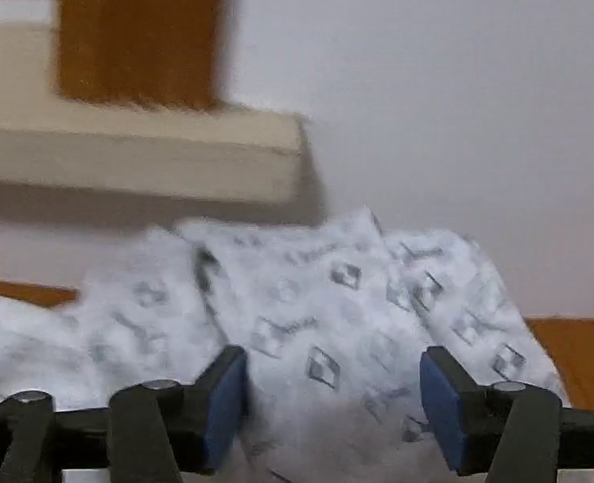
- Quick one: pixel (583, 330) or pixel (456, 9), which is farther out from the camera? Return JSON.
- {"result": "pixel (583, 330)"}
- closer to camera: pixel (44, 107) or pixel (49, 262)? Return JSON.
- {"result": "pixel (44, 107)"}
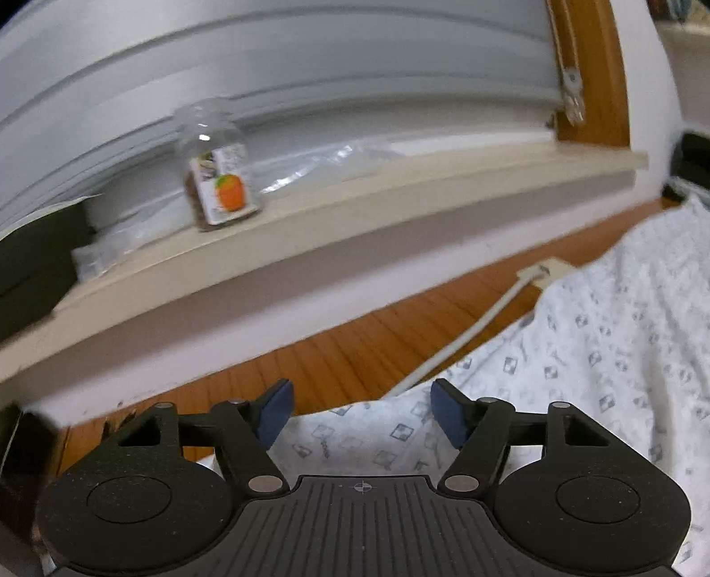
- Quick one: pixel (272, 255) or pixel (275, 175), which is farther out from the camera? Return JSON.
- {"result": "pixel (275, 175)"}
- closer to camera: pixel (197, 233) or pixel (403, 108)? Return JSON.
- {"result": "pixel (197, 233)"}
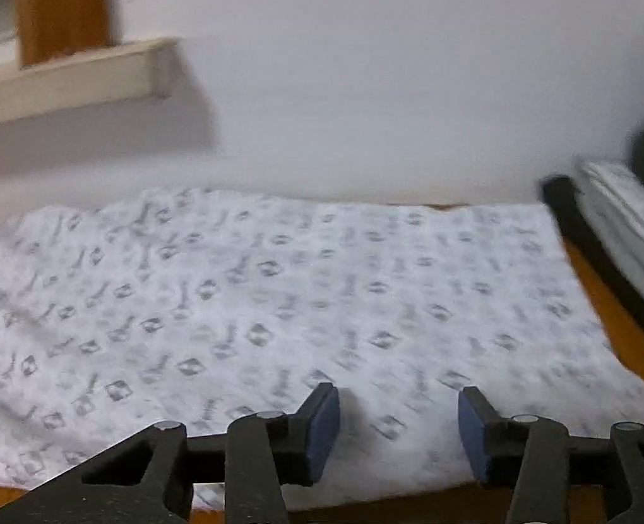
- Quick one: pixel (302, 148) or pixel (496, 299), which is farther out from the camera? Return JSON.
- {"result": "pixel (302, 148)"}
- closer to camera: pixel (591, 451) or pixel (450, 423)? Return JSON.
- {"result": "pixel (591, 451)"}
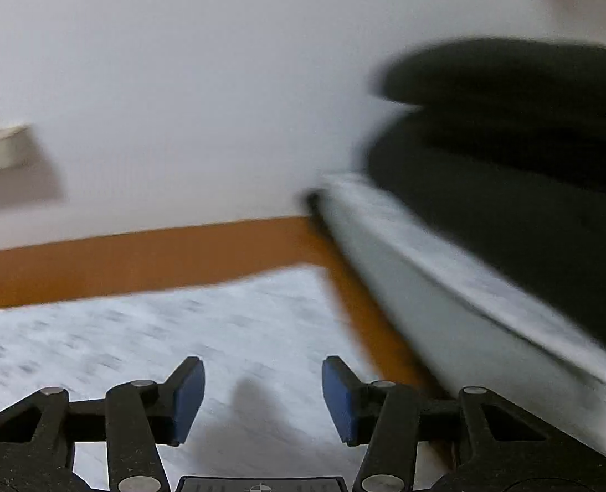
- Quick one: pixel (530, 223) or pixel (104, 213), which is farther out from the camera? Return JSON.
- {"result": "pixel (104, 213)"}
- closer to camera: pixel (92, 81) or pixel (303, 155)? Return JSON.
- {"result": "pixel (92, 81)"}
